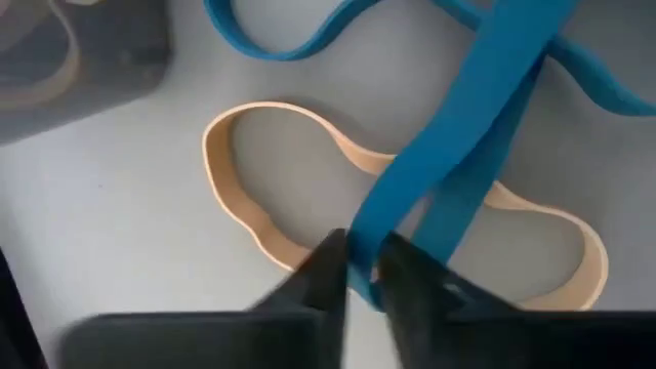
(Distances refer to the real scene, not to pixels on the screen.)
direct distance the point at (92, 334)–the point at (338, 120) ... 3.8 inches
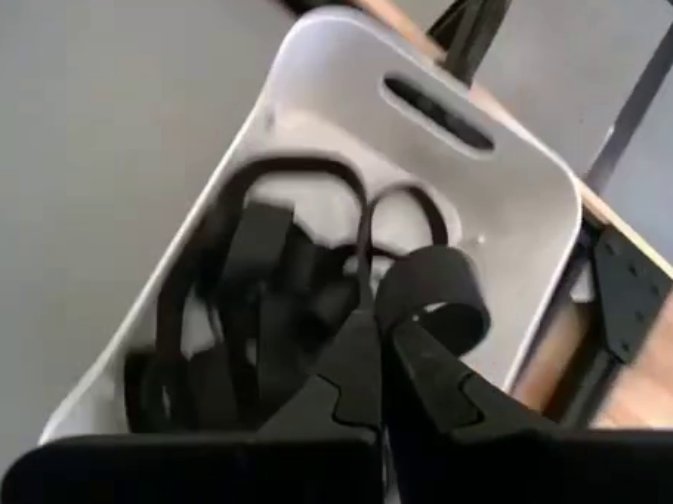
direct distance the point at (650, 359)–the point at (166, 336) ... 11.2 inches
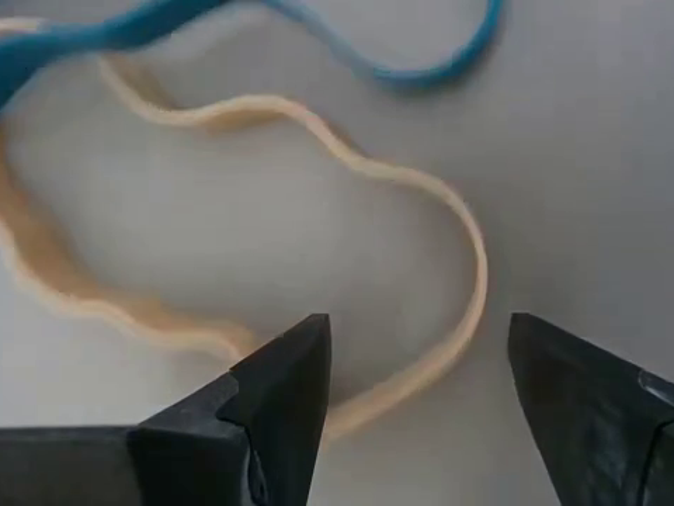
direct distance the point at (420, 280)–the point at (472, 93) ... 1.8 inches
